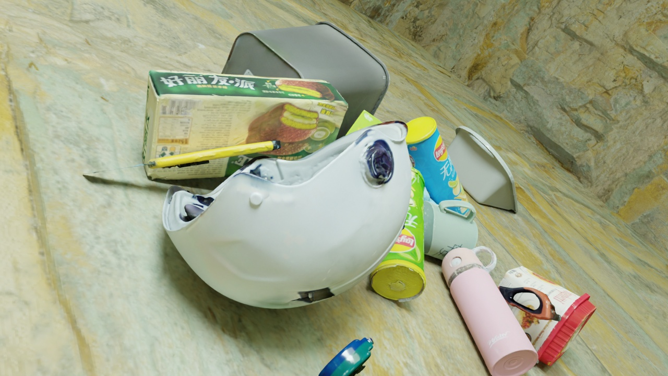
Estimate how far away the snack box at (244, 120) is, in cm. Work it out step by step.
Opposite edges: (144, 121), (338, 133)
Physical size across the line of sight ~ 24.3 cm
Size in pixels = sqrt((338 - 144)**2 + (133 - 121)**2) = 194 px
Focal length ~ 480 px
Depth = focal length * physical size / size in pixels = 480 * 24.3 / 194 = 60.1 cm
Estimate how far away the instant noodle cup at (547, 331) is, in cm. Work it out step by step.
Opposite edges: (509, 270), (557, 359)
Physical size across the line of sight ~ 15.9 cm
Size in pixels = sqrt((557 - 509)**2 + (359 - 270)**2) = 101 px
Depth = focal length * physical size / size in pixels = 480 * 15.9 / 101 = 75.6 cm
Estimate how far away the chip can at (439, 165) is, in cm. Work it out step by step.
Opposite edges: (415, 118), (449, 200)
Physical size across the line of sight ~ 16.6 cm
Size in pixels = sqrt((449 - 415)**2 + (200 - 118)**2) = 89 px
Depth = focal length * physical size / size in pixels = 480 * 16.6 / 89 = 89.5 cm
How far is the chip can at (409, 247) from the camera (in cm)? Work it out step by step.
Opposite edges: (421, 174), (375, 292)
Physical size across the line of sight ~ 18.3 cm
Size in pixels = sqrt((421 - 375)**2 + (292 - 174)**2) = 127 px
Depth = focal length * physical size / size in pixels = 480 * 18.3 / 127 = 69.2 cm
